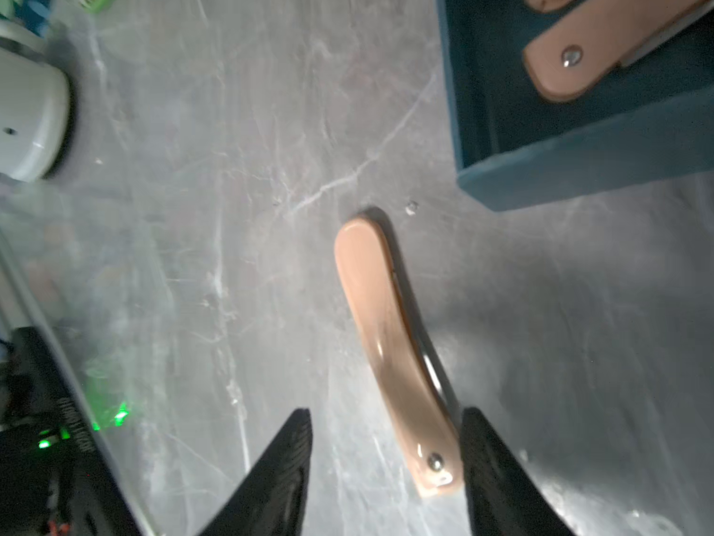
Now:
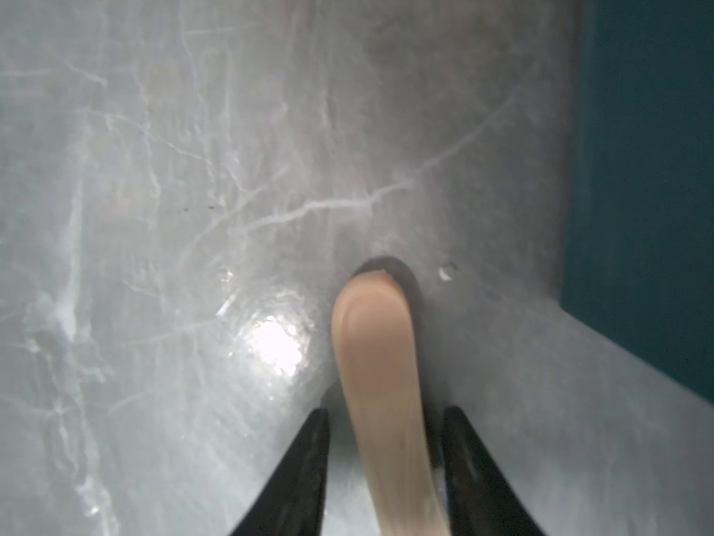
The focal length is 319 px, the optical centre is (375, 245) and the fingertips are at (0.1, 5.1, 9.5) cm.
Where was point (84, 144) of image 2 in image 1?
[220, 188]
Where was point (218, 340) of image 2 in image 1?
[285, 283]
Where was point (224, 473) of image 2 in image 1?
[295, 368]
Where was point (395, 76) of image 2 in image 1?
[359, 93]
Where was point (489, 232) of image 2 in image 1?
[435, 172]
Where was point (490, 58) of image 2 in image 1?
[415, 57]
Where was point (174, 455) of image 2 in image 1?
[269, 361]
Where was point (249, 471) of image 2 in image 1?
[308, 366]
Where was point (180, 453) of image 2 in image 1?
[272, 359]
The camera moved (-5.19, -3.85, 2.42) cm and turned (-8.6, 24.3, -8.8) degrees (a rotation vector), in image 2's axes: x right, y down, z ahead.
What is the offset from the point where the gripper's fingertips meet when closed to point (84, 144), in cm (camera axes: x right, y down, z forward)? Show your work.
In image 1: (220, 188)
Lens distortion: small
With the camera's turn undone = (220, 188) rotated by (8.6, -24.3, 8.8) degrees = (-3, 53)
Parallax in y = 53 − 144 = -91 px
Pixels from centre = 53 − 245 = -192 px
Depth = (focal length × move down − pixels from centre × move ahead) ÷ parallax = (319 × (-3.85) − (-192) × 2.42) ÷ (-91) = (-1228.15 − (-464.64)) ÷ (-91) = -763.51 ÷ (-91) = 8.4 cm
Right of the camera ≈ -7.7 cm
Down from the camera ≈ -2.5 cm
Offset = (right, down, depth) − fingertips = (-7.7, -2.5, 8.4) − (0.1, 5.1, 9.5) = (-7.8, -7.6, -1.1) cm
Between the fingers? no
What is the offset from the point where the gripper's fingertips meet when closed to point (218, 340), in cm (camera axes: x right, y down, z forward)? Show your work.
In image 1: (285, 283)
Lens distortion: small
With the camera's turn undone = (285, 283) rotated by (8.6, -24.3, 8.8) degrees = (105, 208)
Parallax in y = 208 − 340 = -132 px
Pixels from centre = 208 − 245 = -37 px
Depth = (focal length × move down − pixels from centre × move ahead) ÷ parallax = (319 × (-3.85) − (-37) × 2.42) ÷ (-132) = (-1228.15 − (-89.54)) ÷ (-132) = -1138.61 ÷ (-132) = 8.6 cm
Right of the camera ≈ -4.3 cm
Down from the camera ≈ 2.4 cm
Offset = (right, down, depth) − fingertips = (-4.3, 2.4, 8.6) − (0.1, 5.1, 9.5) = (-4.4, -2.7, -0.9) cm
Between the fingers? no
